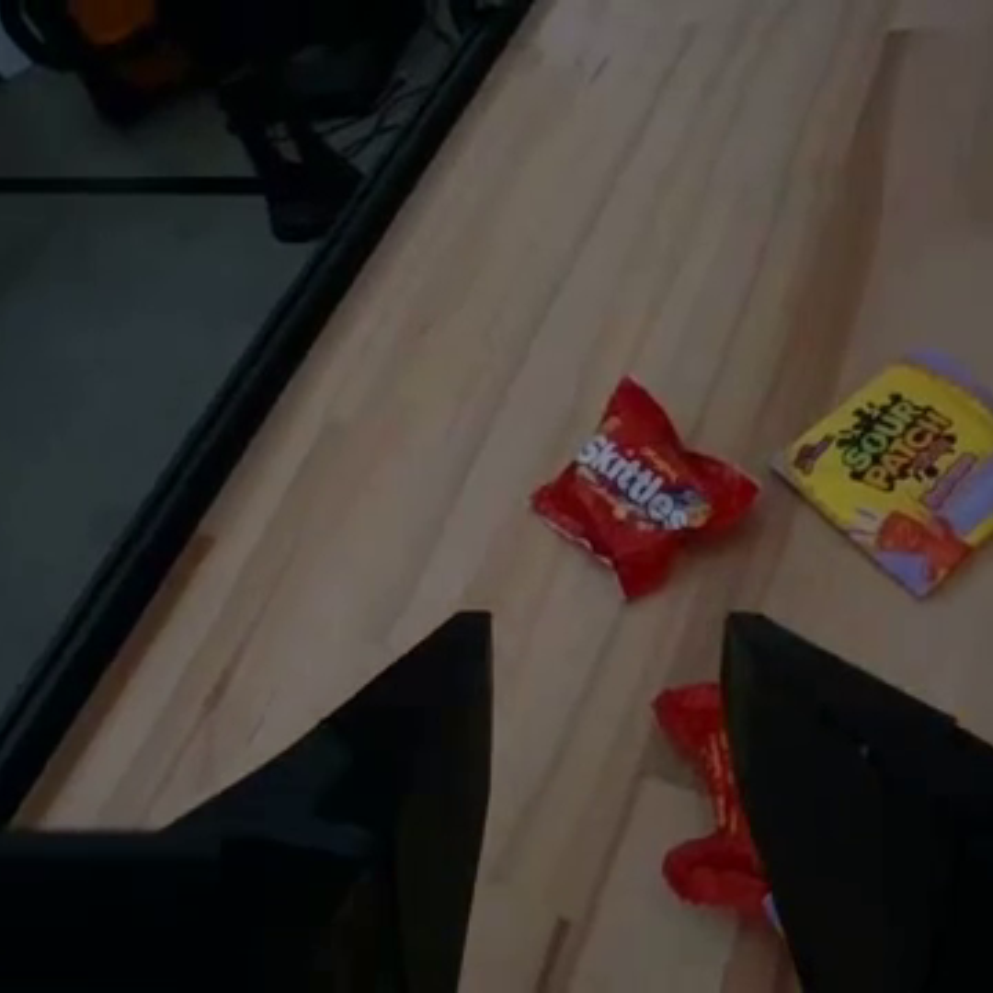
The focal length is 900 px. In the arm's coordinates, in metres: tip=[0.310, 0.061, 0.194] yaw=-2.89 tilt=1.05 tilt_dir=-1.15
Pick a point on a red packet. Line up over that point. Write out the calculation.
Red packet: at (715, 870)
Spot straight below the gripper: (766, 980)
Offset right in the picture ≈ -0.008 m
Offset up in the picture ≈ 0.025 m
Picture right, in the arm's axes = (cos(yaw), sin(yaw)) = (cos(-2.89), sin(-2.89)) = (-0.969, -0.249)
Picture up, in the arm's axes = (-sin(yaw), cos(yaw)) = (0.249, -0.969)
Move = offset right · picture right + offset up · picture up = -0.008 · (-0.969, -0.249) + 0.025 · (0.249, -0.969) = (0.014, -0.022) m
Target = tip + move = (0.310, 0.061) + (0.014, -0.022) = (0.324, 0.039) m
Length of the move = √(0.014² + (-0.022)²) = 0.026 m
Lined up before moving (within 0.02 m)? 0.026 ≥ 0.02, so no
